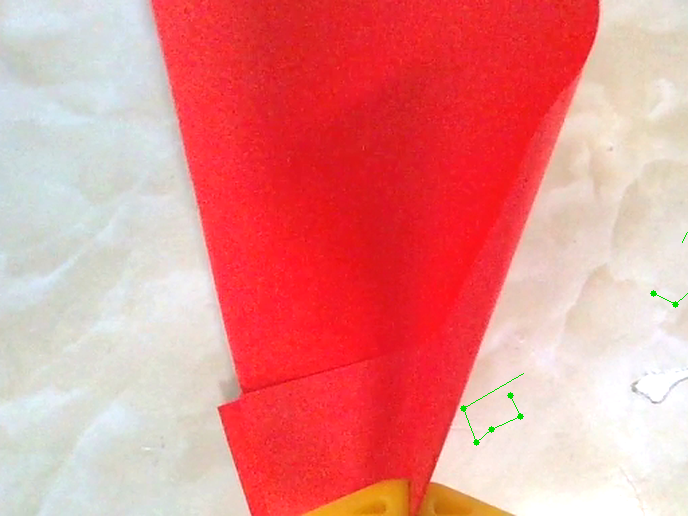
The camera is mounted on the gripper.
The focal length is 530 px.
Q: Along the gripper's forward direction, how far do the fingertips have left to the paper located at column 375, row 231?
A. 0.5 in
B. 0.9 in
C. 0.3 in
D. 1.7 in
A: D. 1.7 in
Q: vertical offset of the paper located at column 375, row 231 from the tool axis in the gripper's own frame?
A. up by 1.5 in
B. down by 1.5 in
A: A. up by 1.5 in
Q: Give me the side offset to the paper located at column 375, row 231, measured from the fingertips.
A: left by 0.3 in
